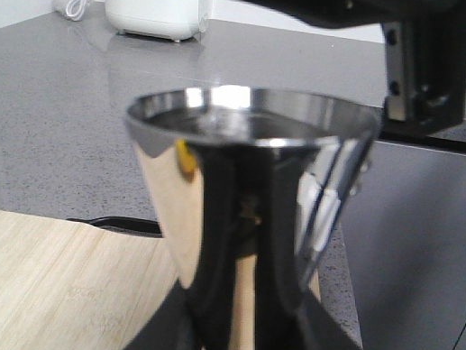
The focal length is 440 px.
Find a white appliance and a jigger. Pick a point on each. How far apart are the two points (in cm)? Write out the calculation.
White appliance: at (173, 15), depth ≈ 89.9 cm
Jigger: at (251, 169), depth ≈ 6.3 cm
Offset across the image ≈ 34.9 cm
Depth offset = 89.9 − 6.3 = 83.6 cm
Total distance = √(offset across the image² + depth offset²) = √(34.9² + 83.6²) = 90.6 cm
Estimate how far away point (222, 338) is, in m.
0.085
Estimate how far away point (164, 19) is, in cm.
90.2
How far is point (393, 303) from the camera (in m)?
0.942
